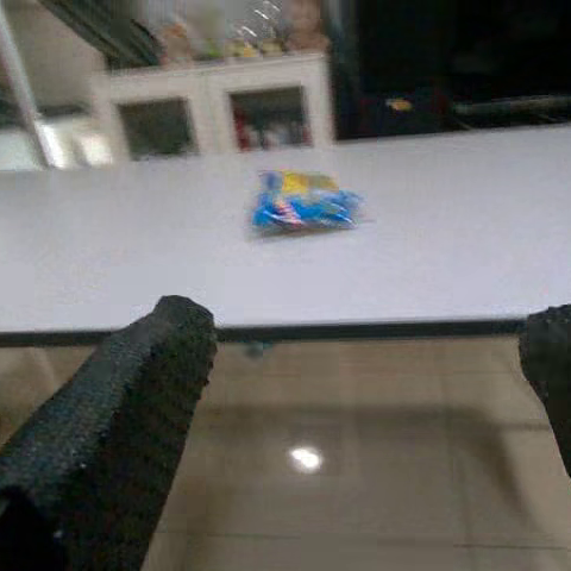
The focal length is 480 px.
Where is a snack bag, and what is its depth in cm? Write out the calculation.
Pixel: (297, 201)
Endpoints: (258, 200), (358, 200)
Size in pixels = 358 − 258 = 100 px
Physical size ≈ 10.3 cm
Distance from the camera = focal length × physical size ÷ size in pixels = 480 × 10.3 ÷ 100 = 49.4 cm
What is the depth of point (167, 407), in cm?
7.9
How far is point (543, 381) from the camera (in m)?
0.096
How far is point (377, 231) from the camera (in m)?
0.475
